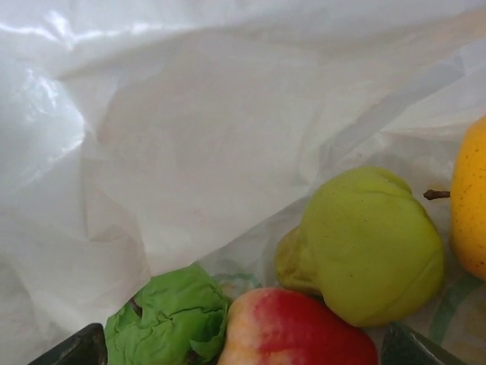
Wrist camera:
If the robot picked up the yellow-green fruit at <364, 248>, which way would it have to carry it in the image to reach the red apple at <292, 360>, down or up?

down

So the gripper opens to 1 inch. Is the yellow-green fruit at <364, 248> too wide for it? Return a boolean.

True

